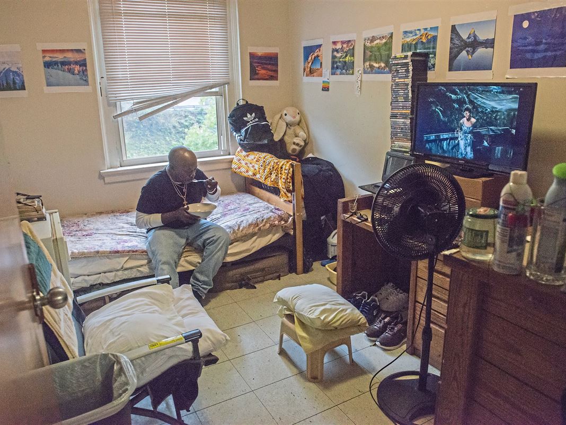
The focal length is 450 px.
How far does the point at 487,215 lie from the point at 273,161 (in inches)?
90.5

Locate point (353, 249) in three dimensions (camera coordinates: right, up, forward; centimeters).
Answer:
(44, -23, 283)

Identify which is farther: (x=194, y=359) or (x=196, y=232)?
(x=196, y=232)

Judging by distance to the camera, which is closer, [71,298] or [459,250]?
[459,250]

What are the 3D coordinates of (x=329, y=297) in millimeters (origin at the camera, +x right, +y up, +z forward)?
(237, -431, 2290)

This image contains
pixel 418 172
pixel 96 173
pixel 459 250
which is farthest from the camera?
pixel 96 173

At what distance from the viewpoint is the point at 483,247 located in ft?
4.29

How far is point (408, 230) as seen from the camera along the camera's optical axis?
170 centimetres

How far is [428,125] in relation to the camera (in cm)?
248

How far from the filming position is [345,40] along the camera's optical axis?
3.46 m

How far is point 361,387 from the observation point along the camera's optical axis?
218 cm

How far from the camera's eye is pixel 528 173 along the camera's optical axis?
2290 millimetres

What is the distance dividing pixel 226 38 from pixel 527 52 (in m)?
2.58

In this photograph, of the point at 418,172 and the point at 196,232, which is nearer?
the point at 418,172

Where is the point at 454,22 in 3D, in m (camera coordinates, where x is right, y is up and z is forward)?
(0.97, 1.07, 2.56)

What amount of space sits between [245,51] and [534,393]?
11.6 feet

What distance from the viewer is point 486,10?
7.80ft

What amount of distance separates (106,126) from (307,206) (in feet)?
5.80

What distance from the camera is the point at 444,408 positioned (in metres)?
1.48

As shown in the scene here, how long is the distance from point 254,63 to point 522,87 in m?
2.58

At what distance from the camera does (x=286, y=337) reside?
259 centimetres

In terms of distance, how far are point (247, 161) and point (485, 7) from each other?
2.07m

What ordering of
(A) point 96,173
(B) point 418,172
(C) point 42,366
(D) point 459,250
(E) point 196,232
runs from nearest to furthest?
(C) point 42,366
(D) point 459,250
(B) point 418,172
(E) point 196,232
(A) point 96,173
